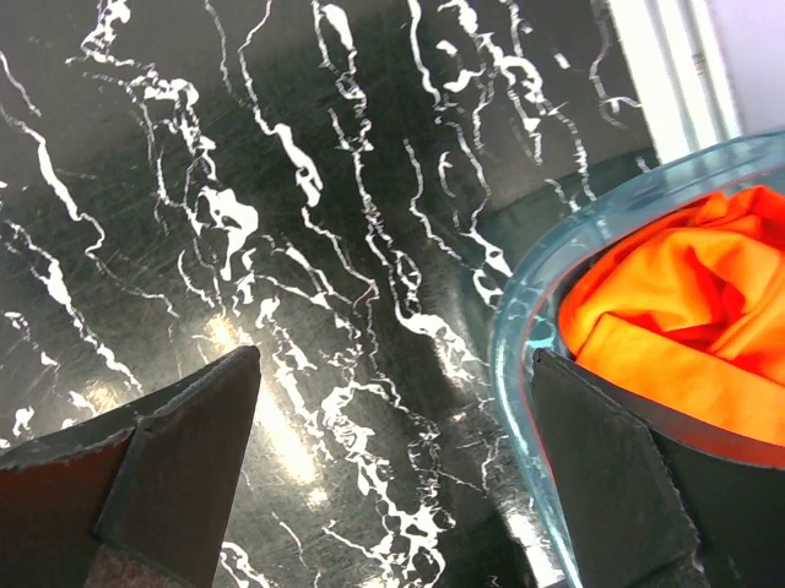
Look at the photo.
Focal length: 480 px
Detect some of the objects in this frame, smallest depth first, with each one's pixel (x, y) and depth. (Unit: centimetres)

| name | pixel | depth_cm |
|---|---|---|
| clear plastic container | [525, 322] | 23.3 |
| orange cloth | [686, 312] | 27.7 |

